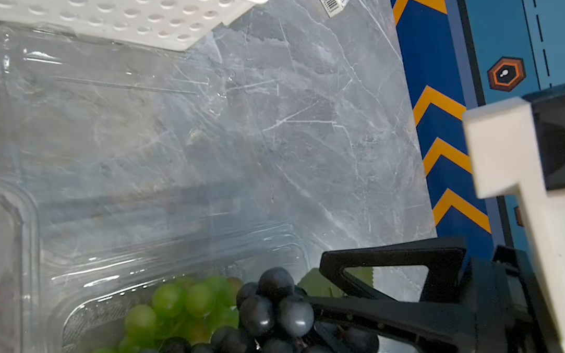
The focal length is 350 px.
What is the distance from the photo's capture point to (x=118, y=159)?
213 mm

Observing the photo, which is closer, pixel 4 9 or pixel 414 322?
pixel 414 322

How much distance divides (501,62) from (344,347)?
0.524m

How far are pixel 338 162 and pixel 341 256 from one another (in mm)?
185

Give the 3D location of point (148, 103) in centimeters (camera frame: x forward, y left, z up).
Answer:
(23.6, 9.3, 4.6)

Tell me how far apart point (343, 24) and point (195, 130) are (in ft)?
0.887

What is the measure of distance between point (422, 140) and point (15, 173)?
0.595m

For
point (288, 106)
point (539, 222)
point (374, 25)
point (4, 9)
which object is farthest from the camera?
point (374, 25)

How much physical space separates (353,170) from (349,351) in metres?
0.257

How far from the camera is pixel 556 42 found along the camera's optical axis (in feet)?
1.701

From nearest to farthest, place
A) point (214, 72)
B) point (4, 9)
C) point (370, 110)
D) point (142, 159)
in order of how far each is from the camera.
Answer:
1. point (4, 9)
2. point (142, 159)
3. point (214, 72)
4. point (370, 110)

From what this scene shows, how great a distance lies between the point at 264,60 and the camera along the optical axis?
0.332m

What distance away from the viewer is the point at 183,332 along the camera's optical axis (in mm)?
193

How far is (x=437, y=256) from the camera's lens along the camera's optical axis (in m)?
0.201

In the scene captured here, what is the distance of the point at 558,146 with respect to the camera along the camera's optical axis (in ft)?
0.443

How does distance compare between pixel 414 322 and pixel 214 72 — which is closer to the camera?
pixel 414 322

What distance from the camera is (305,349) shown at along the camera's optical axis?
0.561ft

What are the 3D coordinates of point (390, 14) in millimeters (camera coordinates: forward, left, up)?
(555, -152, 217)

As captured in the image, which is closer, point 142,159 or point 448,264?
point 448,264

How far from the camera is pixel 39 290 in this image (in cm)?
16.6

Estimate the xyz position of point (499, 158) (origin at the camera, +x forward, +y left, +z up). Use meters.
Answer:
(0.142, -0.079, 0.005)

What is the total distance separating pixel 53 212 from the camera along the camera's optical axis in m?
0.179

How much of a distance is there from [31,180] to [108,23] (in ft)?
0.311
